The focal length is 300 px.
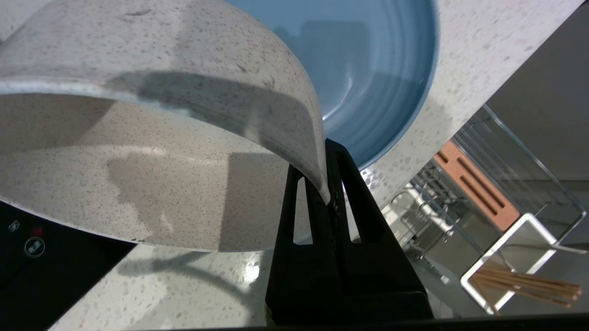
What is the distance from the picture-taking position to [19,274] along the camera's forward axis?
7.65 inches

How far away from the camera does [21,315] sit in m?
0.195

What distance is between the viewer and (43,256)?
0.648 ft

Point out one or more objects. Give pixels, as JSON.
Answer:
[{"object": "cream bowl", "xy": [152, 138]}]

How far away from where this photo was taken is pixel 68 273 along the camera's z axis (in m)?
0.202

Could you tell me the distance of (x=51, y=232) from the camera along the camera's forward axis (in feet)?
0.665

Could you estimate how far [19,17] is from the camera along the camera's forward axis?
0.210m
